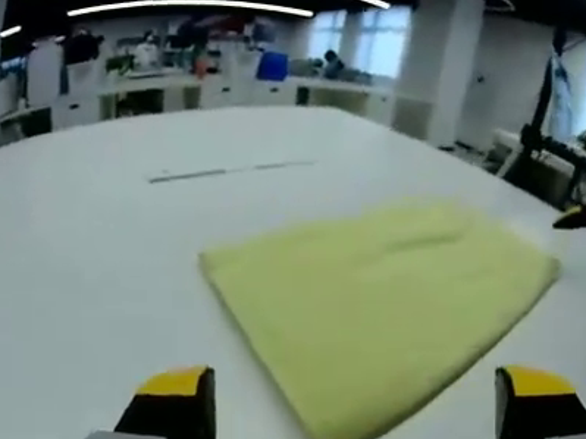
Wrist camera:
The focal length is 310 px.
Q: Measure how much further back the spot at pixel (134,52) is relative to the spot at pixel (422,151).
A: 376.2 centimetres
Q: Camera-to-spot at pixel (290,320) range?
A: 22.2 centimetres
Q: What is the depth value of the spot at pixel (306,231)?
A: 33.5 centimetres
